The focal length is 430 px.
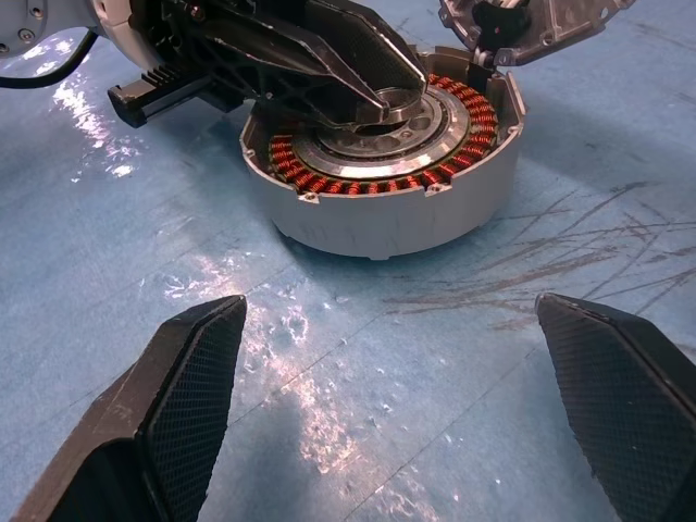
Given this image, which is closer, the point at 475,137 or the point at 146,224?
the point at 475,137

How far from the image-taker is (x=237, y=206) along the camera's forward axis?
17.3cm

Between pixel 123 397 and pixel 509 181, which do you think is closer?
pixel 123 397

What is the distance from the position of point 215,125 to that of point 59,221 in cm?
8.3

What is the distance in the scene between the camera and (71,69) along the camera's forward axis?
24.4 centimetres

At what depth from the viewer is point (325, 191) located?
13.1 cm

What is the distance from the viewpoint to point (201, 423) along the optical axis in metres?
0.07

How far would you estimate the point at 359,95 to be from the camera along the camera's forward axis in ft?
0.42

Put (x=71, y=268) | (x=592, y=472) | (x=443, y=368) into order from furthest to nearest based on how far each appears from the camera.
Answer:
1. (x=71, y=268)
2. (x=443, y=368)
3. (x=592, y=472)

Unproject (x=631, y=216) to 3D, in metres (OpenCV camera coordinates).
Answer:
(0.096, -0.015, 0.142)

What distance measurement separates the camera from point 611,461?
7.5 cm

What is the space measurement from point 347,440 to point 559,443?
0.169ft

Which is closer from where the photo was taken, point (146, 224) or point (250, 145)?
point (250, 145)

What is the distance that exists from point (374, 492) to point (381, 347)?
0.125ft

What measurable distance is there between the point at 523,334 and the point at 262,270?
86 millimetres

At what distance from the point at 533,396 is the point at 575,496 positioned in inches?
0.92

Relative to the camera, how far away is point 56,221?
18.4 cm

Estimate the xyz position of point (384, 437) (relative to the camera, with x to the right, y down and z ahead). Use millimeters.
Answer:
(11, 45, 109)

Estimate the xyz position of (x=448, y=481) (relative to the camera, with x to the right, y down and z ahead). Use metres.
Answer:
(0.025, 0.052, 0.101)

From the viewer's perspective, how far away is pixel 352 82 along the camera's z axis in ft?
0.41

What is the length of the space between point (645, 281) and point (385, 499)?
9.8 cm

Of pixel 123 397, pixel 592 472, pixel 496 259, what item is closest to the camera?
pixel 123 397

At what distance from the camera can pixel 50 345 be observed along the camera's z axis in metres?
0.14
